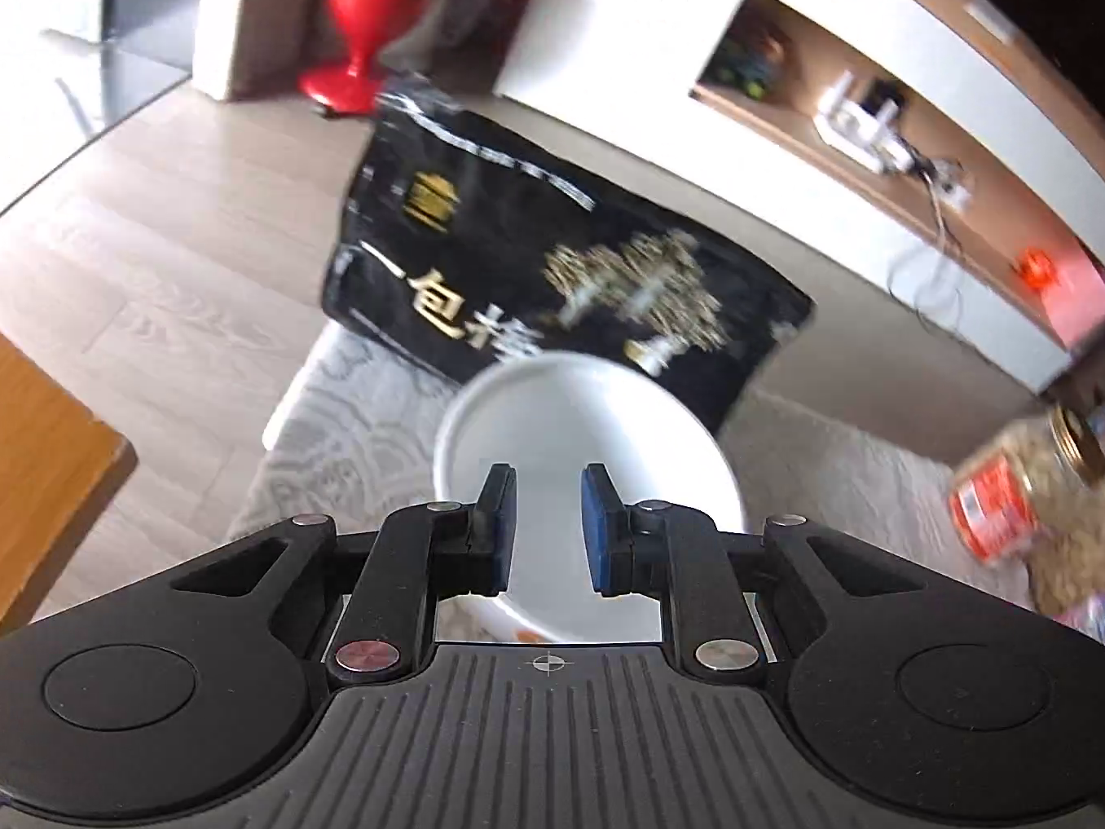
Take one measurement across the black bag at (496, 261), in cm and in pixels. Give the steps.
True span ~ 23.7 cm
Opposite edges: (351, 185), (740, 389)
Span in pixels = sqrt((740 - 351)**2 + (389 - 185)**2) = 439 px
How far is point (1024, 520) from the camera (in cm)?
39.1
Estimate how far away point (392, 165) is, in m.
0.295
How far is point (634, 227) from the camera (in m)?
0.274
